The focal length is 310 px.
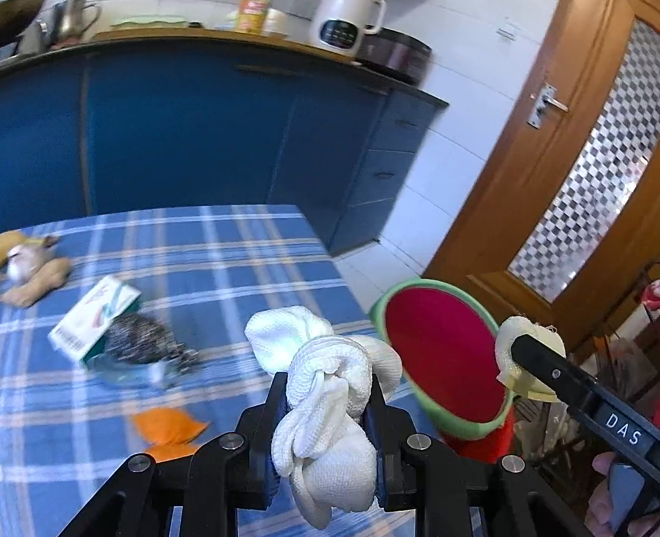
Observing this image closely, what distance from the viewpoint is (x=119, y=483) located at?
4.6 centimetres

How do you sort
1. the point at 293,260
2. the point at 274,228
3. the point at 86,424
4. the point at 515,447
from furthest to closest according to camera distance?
the point at 515,447
the point at 274,228
the point at 293,260
the point at 86,424

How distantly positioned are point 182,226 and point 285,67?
0.45 metres

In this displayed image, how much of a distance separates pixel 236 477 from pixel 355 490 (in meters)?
0.03

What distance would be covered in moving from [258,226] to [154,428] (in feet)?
1.00

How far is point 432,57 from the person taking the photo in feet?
3.54

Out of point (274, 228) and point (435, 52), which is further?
point (435, 52)

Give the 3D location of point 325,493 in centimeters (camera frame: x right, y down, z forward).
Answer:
(-0.1, 6.0, 6.7)

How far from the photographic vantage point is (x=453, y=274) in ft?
4.10

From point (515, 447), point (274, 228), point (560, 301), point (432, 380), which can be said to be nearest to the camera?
point (274, 228)

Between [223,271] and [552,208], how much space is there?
112.7cm

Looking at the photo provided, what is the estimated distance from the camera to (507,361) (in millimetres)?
168

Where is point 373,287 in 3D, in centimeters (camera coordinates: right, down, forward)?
(18.2, 7.9, 130.9)

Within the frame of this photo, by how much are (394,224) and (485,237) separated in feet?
1.63

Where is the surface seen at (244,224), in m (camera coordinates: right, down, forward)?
(-0.118, -0.063, 0.419)

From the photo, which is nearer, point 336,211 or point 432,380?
point 432,380

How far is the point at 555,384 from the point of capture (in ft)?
0.42

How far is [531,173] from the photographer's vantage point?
91.1cm

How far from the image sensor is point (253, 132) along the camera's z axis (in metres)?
0.65

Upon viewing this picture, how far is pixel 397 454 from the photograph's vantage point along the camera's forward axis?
0.219ft

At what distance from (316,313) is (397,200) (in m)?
1.23

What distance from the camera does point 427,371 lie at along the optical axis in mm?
547

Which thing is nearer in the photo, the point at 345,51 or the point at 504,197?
the point at 345,51
